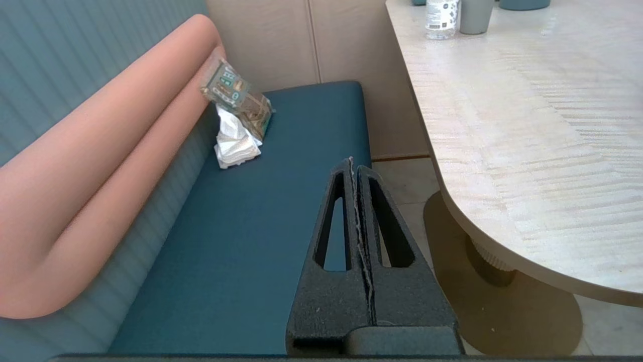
Prompt: From the camera's point of view, which is nearer: the blue bench seat seen at [241, 242] or the pale wood counter seen at [528, 126]? Answer in a sentence.
Response: Out of the blue bench seat seen at [241, 242] and the pale wood counter seen at [528, 126], closest to the camera is the pale wood counter.

Prompt: Judging by depth only, is the surface at [522, 109] nearer to the viewer than the surface at [63, 97]? Return a boolean.
Response: true

Prompt: Report the depth value at the surface at [153, 323]. Answer in millimetres. Answer in a sentence.
Response: Measured from the camera, the surface at [153, 323] is 641 mm away.

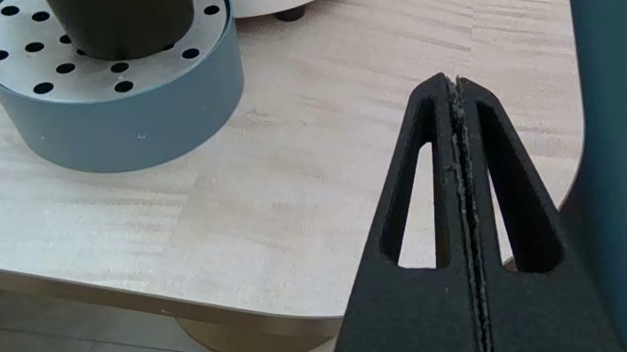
Prompt: Report the depth value at the perforated tray seen at [122, 115]. Answer in millimetres. Answer in a sentence.
Response: Measured from the camera, the perforated tray seen at [122, 115] is 275 mm away.

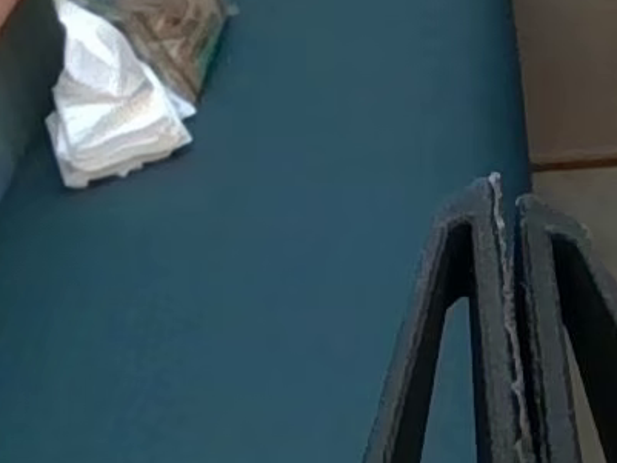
Prompt: Report the depth value at the surface at [306, 94]. Answer in millimetres. Answer in a sentence.
Response: Measured from the camera, the surface at [306, 94] is 1103 mm away.

